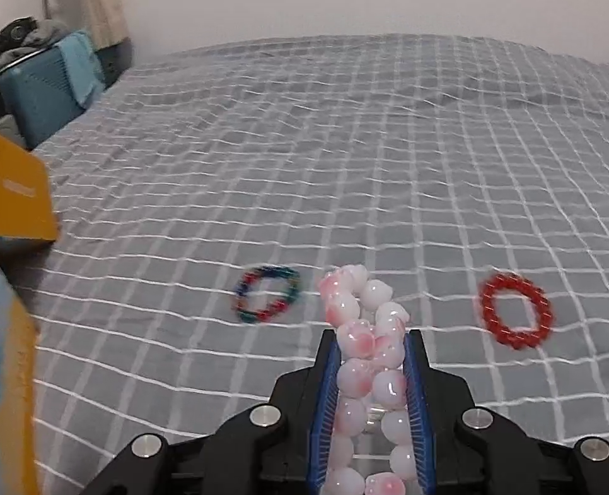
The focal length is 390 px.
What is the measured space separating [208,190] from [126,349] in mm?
280

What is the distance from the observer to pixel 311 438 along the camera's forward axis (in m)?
0.07

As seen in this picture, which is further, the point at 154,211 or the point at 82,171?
the point at 82,171

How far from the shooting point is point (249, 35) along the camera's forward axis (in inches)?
42.45

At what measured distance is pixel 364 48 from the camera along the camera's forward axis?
939 mm

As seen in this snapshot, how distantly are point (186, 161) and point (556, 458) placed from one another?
67.1 centimetres

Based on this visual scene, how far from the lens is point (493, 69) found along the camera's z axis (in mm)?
773

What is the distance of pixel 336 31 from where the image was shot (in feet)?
3.34

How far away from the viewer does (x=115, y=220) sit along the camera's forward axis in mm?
508

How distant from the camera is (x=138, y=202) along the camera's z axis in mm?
540

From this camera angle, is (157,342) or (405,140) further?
(405,140)

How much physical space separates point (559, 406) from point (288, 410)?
251 millimetres

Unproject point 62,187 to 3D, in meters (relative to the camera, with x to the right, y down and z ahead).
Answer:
(-0.469, -0.111, 0.634)

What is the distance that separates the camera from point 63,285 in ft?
1.33

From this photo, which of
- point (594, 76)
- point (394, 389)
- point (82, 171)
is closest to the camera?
point (394, 389)

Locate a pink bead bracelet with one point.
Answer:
(365, 374)

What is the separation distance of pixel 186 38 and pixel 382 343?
131.0cm

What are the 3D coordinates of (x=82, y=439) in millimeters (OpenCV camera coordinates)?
(-190, 152, 253)
